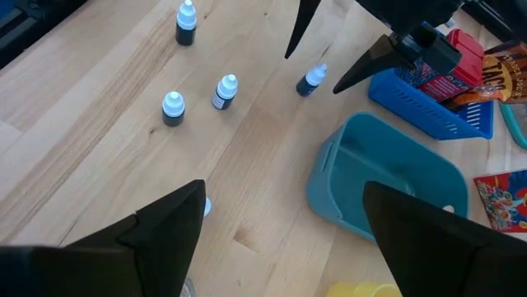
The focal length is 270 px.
Which way does the blue tray at pixel (x=368, y=153) travel if it's shoved outward, away from the photo's middle, left or right? Format: JSON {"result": "right"}
If you scanned the image starting at its left edge, which would you reach last, the brown packet at pixel (x=502, y=87) or the small bottle at pixel (x=310, y=82)? Format: JSON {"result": "the brown packet"}
Suppose the brown packet at pixel (x=502, y=87) and the small bottle at pixel (x=310, y=82) trade spots. Would the brown packet at pixel (x=502, y=87) then be the one farther left in the image? Format: JSON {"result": "yes"}
